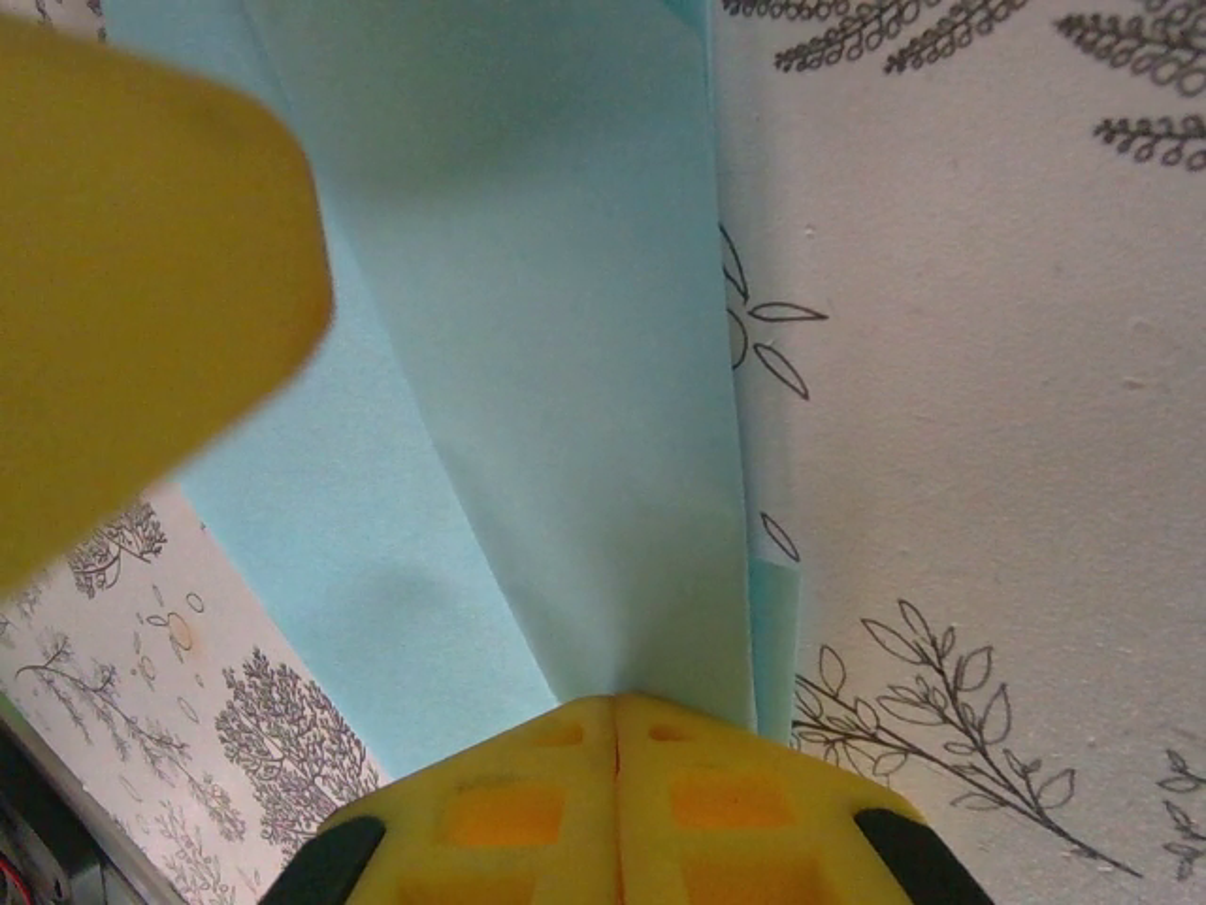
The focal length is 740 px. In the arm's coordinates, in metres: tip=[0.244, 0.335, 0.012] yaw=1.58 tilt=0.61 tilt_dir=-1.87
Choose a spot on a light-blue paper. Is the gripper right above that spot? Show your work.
Light-blue paper: at (547, 378)
Where the gripper would land: (623, 726)
Gap right in the picture ≈ -0.008 m
Gap up in the picture ≈ 0.045 m
Picture right, in the arm's axes = (cos(yaw), sin(yaw)) = (cos(1.58), sin(1.58)) = (-0.009, 1.000)
Picture up, in the arm's axes = (-sin(yaw), cos(yaw)) = (-1.000, -0.009)
Move = gap right · picture right + gap up · picture up = -0.008 · (-0.009, 1.000) + 0.045 · (-1.000, -0.009) = (-0.045, -0.008) m
Goal = tip + move = (0.244, 0.335) + (-0.045, -0.008) = (0.199, 0.327) m
Length of the move = √((-0.045)² + (-0.008)²) = 0.046 m
Lined up (within 0.02 m)? 0.046 ≥ 0.02, so no
